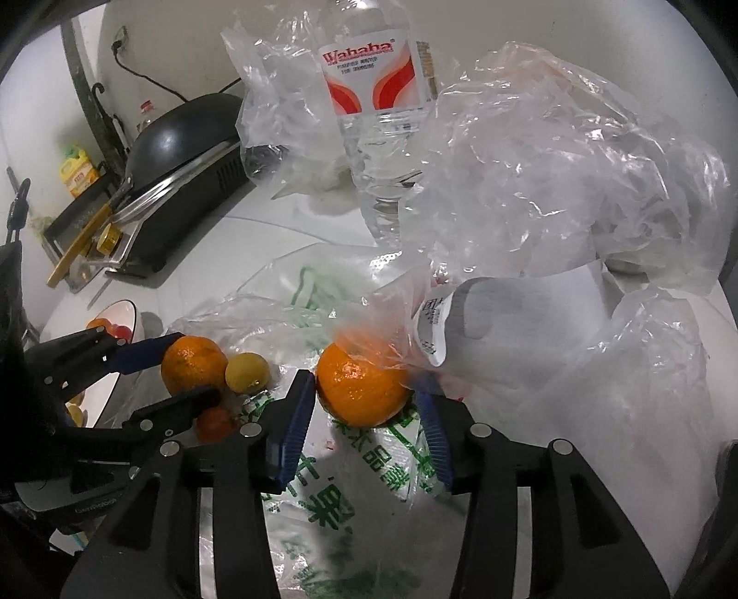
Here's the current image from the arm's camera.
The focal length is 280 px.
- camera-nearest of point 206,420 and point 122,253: point 206,420
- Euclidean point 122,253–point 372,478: 33.0cm
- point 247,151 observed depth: 28.4cm
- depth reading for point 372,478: 11.3cm
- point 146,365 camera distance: 14.1cm
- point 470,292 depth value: 8.5cm
